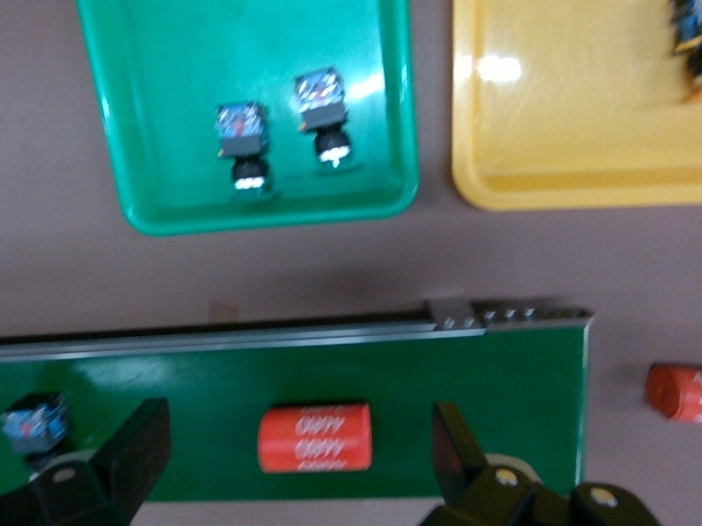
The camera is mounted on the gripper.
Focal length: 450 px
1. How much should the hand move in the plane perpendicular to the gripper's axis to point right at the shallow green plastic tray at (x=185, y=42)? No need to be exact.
108 mm to the left / 205 mm up
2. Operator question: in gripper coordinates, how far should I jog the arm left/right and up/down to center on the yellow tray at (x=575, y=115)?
203 mm to the right / 143 mm up
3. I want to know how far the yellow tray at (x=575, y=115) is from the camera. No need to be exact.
roughly 352 mm
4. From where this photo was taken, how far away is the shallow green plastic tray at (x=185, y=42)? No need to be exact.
roughly 364 mm
